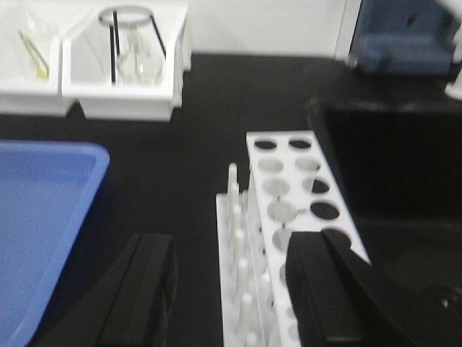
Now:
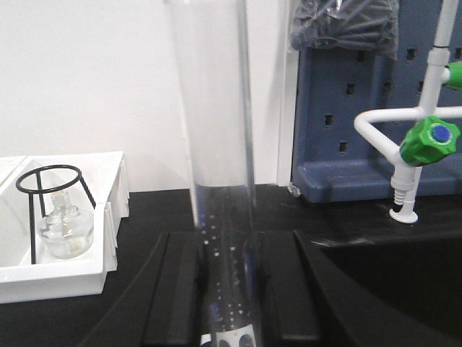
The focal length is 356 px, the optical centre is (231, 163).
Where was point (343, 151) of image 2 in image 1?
[410, 27]
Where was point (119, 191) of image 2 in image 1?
[184, 41]
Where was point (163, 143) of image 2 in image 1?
[226, 1]
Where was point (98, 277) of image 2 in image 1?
[167, 105]
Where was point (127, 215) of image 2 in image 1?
[189, 68]
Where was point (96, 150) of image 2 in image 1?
[162, 3]
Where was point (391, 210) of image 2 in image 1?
[447, 85]
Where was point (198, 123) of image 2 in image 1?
out of view
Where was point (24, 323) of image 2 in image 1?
[108, 134]
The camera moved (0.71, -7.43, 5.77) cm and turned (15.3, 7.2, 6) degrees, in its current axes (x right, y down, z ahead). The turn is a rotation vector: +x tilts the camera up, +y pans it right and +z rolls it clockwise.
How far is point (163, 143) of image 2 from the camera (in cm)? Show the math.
Same point in image 1: (226, 1)
Lens distortion: small
Corrected for the turn = (226, 1) rotated by (-15.3, -7.2, -6) degrees = (172, 108)
Shift in y = 108 - 143 = -35 px
Pixels from centre = 108 - 163 = -55 px
Depth = (focal length * move down - pixels from centre * move ahead) / shift = (356 * (-7.43) - (-55) * 5.77) / (-35) = (-2645.08 - (-317.35)) / (-35) = -2327.73 / (-35) = 66.5 cm
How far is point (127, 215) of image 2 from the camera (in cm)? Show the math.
Same point in image 1: (189, 68)
Lens distortion: small
Corrected for the turn = (189, 68) rotated by (-15.3, -7.2, -6) degrees = (140, 171)
Shift in y = 171 - 215 = -44 px
Pixels from centre = 171 - 163 = 8 px
Depth = (focal length * move down - pixels from centre * move ahead) / shift = (356 * (-7.43) - 8 * 5.77) / (-44) = (-2645.08 - 46.16) / (-44) = -2691.24 / (-44) = 61.2 cm
